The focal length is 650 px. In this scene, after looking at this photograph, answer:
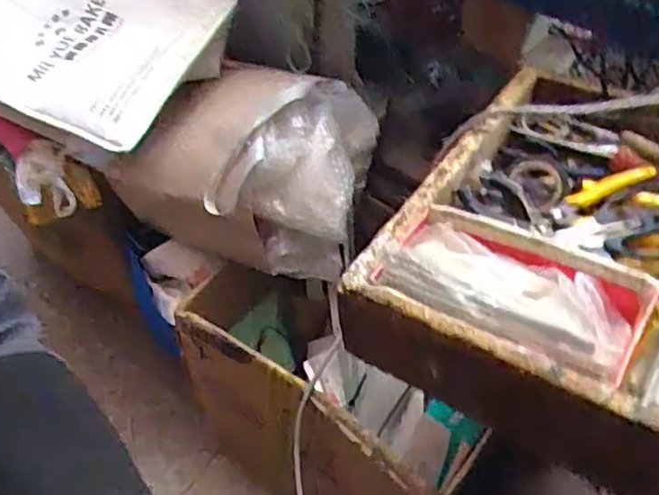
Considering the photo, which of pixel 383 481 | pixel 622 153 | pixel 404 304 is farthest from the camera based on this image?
pixel 383 481

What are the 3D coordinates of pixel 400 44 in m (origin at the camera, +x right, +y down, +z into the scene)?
(0.110, -0.316, 1.027)

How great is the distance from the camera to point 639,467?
521mm

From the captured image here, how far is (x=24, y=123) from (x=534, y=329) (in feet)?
2.695

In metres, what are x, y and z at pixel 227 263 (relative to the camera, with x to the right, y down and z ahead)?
(-0.154, 0.024, 0.985)

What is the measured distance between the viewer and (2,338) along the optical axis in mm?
400

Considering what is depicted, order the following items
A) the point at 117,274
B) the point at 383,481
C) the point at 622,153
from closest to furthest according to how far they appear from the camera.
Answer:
the point at 622,153 → the point at 383,481 → the point at 117,274

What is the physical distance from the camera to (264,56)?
113.8cm

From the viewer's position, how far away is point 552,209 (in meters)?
0.646

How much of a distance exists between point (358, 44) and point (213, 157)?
320 millimetres

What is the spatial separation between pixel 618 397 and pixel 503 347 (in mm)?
85

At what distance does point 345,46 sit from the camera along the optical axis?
41.45 inches

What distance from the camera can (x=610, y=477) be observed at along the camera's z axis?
1.763ft

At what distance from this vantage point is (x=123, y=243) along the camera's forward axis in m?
1.062

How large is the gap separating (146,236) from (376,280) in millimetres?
577

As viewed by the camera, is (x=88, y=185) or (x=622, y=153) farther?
(x=88, y=185)

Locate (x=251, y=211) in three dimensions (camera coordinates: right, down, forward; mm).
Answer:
(-109, -50, 910)

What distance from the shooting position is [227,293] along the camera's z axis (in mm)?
1068

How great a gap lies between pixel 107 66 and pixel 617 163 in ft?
2.361

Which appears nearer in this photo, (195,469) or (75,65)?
(75,65)

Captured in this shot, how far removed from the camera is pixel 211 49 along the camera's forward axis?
1.187 metres

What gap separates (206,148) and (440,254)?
0.437 m

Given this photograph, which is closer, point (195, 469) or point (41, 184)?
point (41, 184)
